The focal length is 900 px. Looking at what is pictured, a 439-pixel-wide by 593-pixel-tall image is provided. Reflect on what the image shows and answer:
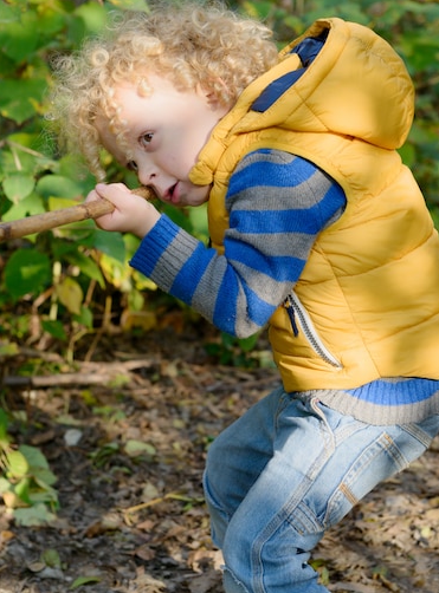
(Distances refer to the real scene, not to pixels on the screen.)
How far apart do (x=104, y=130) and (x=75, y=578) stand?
1343mm

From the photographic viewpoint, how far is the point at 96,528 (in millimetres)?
2795

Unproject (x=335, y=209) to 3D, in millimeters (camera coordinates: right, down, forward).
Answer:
(215, -161, 1670)

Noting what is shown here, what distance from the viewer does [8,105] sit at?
2.91m

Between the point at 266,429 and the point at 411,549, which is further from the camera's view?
the point at 411,549

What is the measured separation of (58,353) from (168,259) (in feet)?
7.53

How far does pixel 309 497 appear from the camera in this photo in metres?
1.73

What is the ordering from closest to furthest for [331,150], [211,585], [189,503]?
[331,150] < [211,585] < [189,503]

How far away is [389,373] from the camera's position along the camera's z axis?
1.77 meters

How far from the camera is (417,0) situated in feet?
15.0

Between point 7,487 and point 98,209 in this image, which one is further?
point 7,487

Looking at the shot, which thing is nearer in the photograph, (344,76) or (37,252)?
(344,76)

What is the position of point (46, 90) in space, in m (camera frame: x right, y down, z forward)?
(-0.57, -0.68, 3.00)

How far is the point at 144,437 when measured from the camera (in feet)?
11.2

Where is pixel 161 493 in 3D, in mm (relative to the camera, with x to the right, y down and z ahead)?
(-196, 667, 3074)

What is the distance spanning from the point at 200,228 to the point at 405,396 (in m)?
1.38

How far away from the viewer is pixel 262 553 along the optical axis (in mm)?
1722

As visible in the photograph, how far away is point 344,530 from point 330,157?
152 cm

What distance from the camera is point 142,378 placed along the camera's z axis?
390 cm

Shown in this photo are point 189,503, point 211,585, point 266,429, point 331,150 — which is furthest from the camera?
point 189,503

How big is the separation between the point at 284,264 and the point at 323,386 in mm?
277

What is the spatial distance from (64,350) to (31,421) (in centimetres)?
52

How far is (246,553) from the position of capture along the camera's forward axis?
1.74 m
